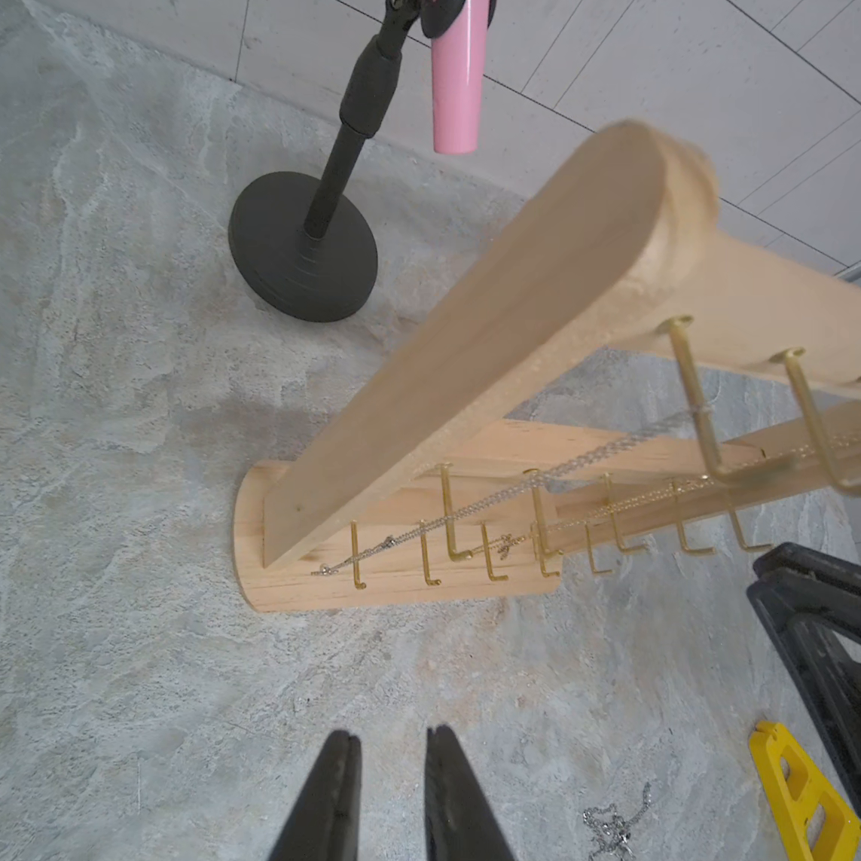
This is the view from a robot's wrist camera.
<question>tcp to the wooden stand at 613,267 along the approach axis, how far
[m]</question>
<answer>0.019m forward.</answer>
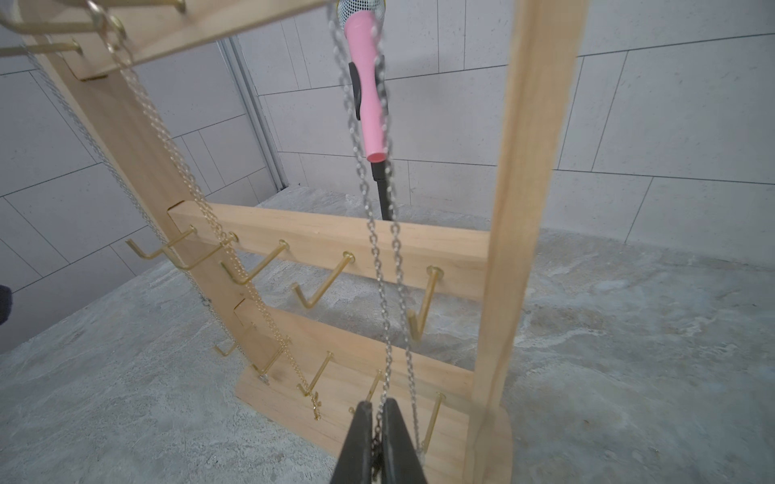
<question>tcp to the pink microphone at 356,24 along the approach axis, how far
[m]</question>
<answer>0.271m forward.</answer>
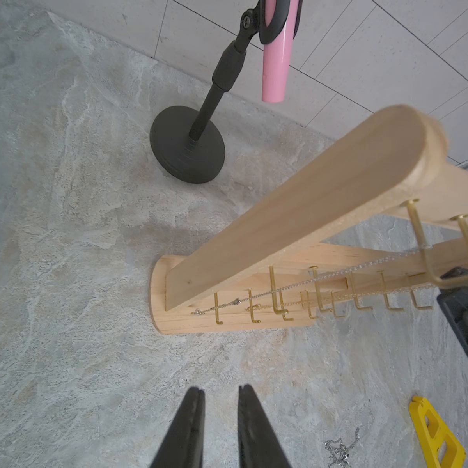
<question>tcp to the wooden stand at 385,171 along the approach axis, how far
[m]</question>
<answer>0.019m forward.</answer>
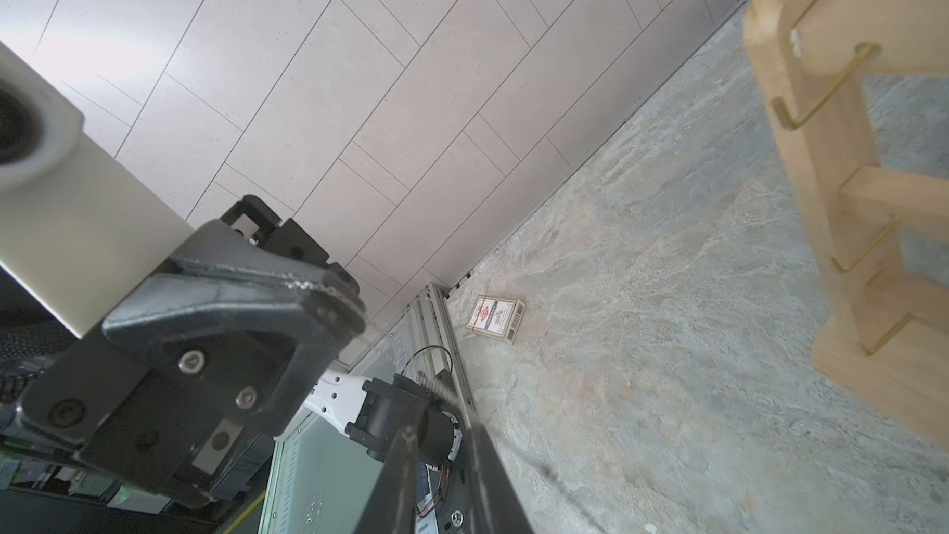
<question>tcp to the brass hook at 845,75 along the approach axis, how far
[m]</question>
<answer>0.068m forward.</answer>
